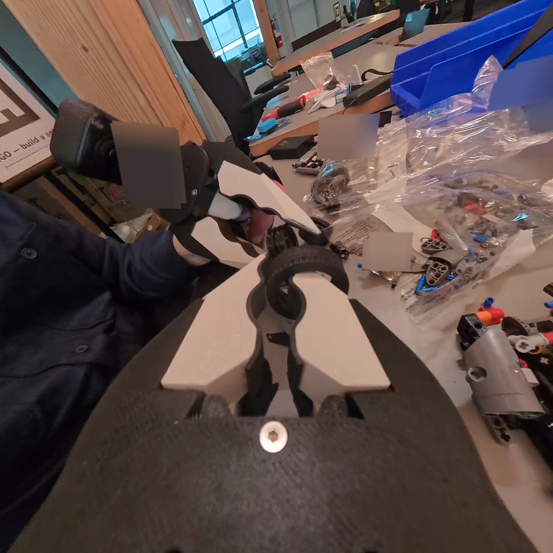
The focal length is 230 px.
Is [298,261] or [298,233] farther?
[298,233]

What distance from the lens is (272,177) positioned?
23.0cm

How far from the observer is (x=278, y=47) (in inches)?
152.35

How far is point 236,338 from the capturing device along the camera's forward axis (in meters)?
0.077

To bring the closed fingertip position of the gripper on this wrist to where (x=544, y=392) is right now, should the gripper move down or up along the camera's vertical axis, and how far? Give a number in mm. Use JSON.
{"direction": "down", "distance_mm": 80}

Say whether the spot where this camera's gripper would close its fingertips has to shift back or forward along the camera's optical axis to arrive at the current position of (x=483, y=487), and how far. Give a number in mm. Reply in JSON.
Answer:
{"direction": "back", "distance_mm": 106}

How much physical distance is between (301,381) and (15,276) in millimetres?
338

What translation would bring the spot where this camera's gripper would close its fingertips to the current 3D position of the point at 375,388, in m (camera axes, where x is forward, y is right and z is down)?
(-0.089, 0.026, 0.045)

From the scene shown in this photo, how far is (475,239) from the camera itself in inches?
9.23

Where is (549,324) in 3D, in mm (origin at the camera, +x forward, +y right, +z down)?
(153, 181, 32)

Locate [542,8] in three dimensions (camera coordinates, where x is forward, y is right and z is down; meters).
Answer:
(0.429, 0.492, -0.495)

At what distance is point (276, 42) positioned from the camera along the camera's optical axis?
3.813m

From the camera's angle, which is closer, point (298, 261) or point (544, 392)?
point (298, 261)

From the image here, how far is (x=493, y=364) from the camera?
0.131m

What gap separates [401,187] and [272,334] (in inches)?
9.36

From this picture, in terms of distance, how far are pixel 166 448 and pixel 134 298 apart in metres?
0.418

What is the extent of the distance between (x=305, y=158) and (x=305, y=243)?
1.051ft

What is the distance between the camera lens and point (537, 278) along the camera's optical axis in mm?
197

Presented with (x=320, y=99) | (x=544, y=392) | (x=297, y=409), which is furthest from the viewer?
(x=320, y=99)

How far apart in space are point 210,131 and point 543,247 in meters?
4.825

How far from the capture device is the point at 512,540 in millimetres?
40

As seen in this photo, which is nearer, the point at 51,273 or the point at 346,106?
the point at 51,273

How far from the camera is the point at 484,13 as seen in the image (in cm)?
296.8

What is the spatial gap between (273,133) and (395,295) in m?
0.647

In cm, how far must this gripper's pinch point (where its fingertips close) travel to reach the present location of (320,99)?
73.9

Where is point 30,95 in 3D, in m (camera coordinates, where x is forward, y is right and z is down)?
(0.553, -0.586, -0.432)

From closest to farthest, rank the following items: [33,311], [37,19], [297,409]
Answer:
[297,409], [33,311], [37,19]
